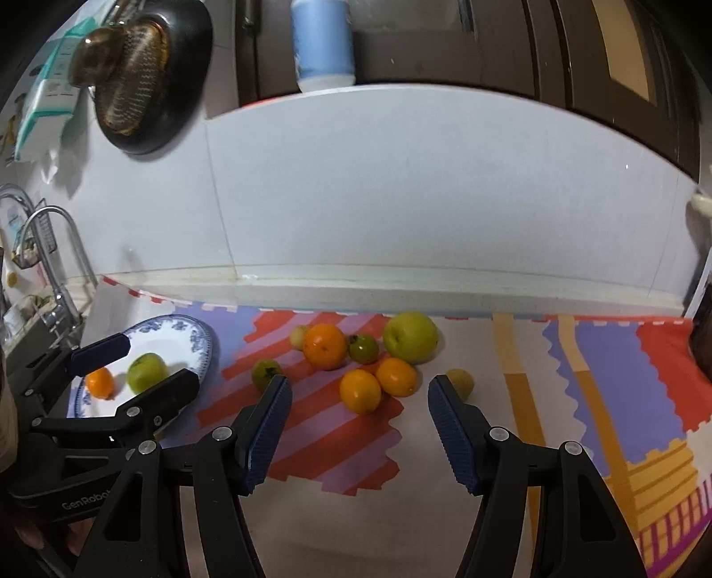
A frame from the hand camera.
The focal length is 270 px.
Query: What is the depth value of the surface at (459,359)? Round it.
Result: 25 cm
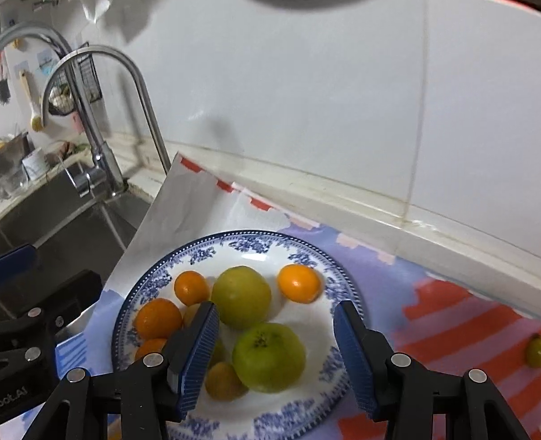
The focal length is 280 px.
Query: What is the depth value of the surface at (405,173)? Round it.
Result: 21 cm
